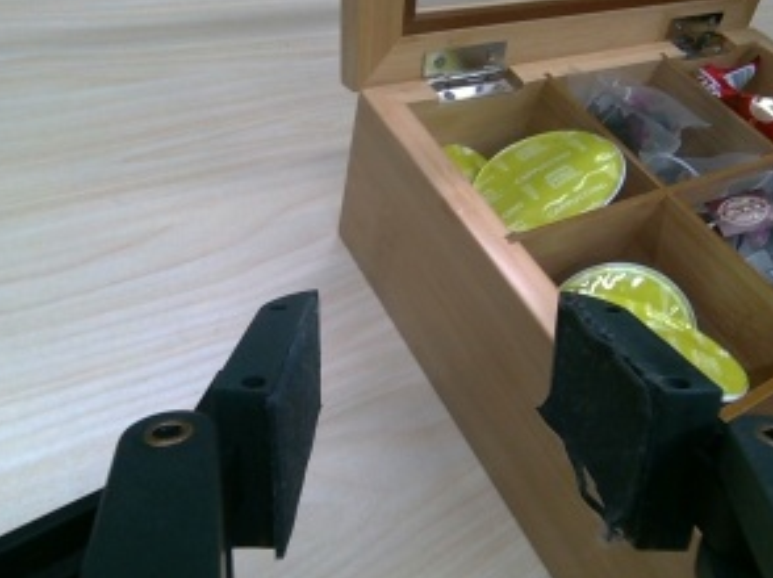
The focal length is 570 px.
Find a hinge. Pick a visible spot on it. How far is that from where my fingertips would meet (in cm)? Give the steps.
Where the fingertips would meet: at (437, 348), depth: about 11.4 cm
Hinge: at (469, 74), depth: about 21.9 cm
Forward = object depth - fingertip depth = 21.9 - 11.4 = 10.5 cm
Right of the fingertips: about 2.1 cm
Down from the fingertips: about -9.8 cm
Distance = sqrt(forward^2 + right^2 + down^2) = sqrt(10.5^2 + 2.1^2 + (-9.8)^2) = 14.5 cm
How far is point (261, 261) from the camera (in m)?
0.243
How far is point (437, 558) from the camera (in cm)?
18.3
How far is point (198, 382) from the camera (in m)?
0.205
